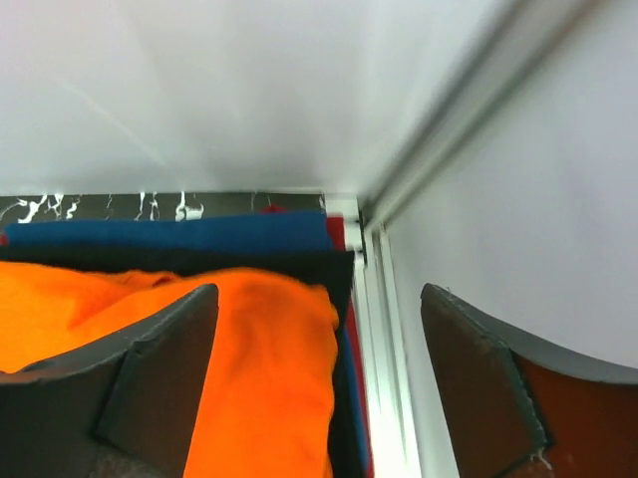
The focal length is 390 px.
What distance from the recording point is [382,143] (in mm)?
286

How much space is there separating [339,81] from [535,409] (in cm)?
18.9

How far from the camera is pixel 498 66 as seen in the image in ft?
0.605

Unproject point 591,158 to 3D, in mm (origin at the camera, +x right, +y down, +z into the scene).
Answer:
(106, -33, 153)

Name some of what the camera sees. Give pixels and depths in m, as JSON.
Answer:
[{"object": "orange shirt", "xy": [249, 378], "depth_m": 0.184}, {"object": "black t-shirt", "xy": [199, 262], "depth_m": 0.244}]

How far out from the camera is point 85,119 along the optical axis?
0.229 meters

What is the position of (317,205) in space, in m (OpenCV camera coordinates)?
(-0.005, -0.034, 0.352)

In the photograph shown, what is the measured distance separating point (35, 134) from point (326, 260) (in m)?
0.196

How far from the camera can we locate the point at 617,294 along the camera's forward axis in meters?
0.146

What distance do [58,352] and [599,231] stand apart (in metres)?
0.235

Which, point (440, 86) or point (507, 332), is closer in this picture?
point (507, 332)

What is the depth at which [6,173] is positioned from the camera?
0.926 feet

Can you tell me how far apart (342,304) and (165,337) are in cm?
15.5

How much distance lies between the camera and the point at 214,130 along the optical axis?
0.825 feet

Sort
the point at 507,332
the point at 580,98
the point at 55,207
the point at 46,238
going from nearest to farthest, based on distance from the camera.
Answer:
the point at 507,332 < the point at 580,98 < the point at 46,238 < the point at 55,207

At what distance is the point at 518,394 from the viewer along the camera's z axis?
7.7 cm

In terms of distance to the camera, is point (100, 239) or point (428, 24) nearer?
point (428, 24)

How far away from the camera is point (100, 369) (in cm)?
7.3
